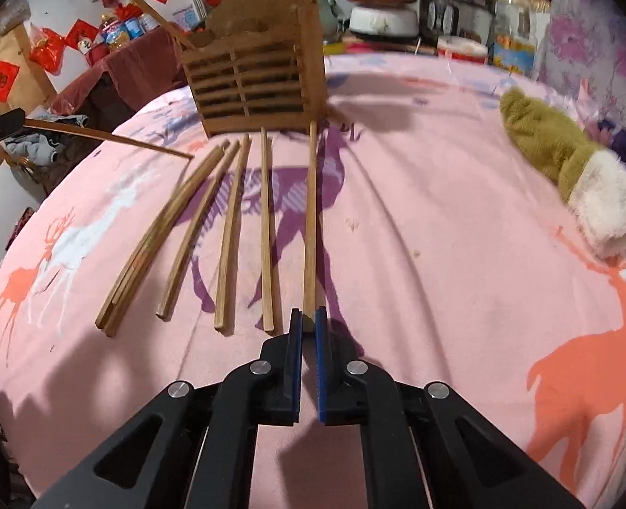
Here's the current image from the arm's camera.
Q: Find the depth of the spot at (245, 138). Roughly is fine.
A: The distance between the camera and the spot at (245, 138) comes out to 0.25 metres.
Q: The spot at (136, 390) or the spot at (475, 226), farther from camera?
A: Of the two, the spot at (136, 390) and the spot at (475, 226), the farther is the spot at (475, 226).
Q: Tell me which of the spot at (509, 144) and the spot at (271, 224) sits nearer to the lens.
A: In the comparison between the spot at (509, 144) and the spot at (271, 224), the closer to the camera is the spot at (271, 224).
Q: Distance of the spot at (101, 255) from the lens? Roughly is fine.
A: Seen from the camera, the spot at (101, 255) lies at a depth of 0.18 metres.
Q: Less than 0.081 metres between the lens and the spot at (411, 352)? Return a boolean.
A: False
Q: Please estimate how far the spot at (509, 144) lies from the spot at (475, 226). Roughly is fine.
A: The spot at (475, 226) lies at a distance from the spot at (509, 144) of about 0.15 metres.
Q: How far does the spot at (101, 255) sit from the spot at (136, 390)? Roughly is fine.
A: Straight-line distance, the spot at (136, 390) to the spot at (101, 255): 0.14 metres.
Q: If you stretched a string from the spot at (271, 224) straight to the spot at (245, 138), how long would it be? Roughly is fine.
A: The direct distance between the spot at (271, 224) and the spot at (245, 138) works out to 0.14 metres.
